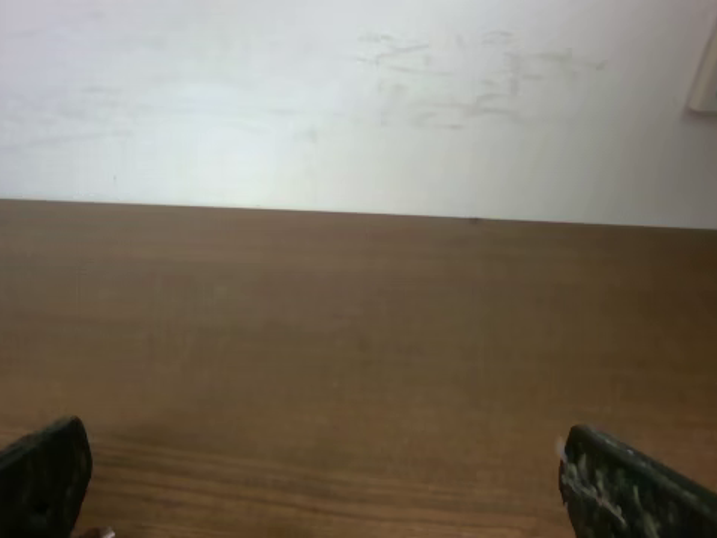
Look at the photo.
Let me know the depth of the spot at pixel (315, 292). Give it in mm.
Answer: around 464 mm
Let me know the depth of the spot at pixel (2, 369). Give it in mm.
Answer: around 351 mm
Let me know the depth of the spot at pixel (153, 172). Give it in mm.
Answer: around 615 mm
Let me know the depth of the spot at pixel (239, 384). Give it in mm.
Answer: around 351 mm
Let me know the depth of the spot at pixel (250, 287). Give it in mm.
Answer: around 464 mm
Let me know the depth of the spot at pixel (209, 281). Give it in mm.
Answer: around 472 mm
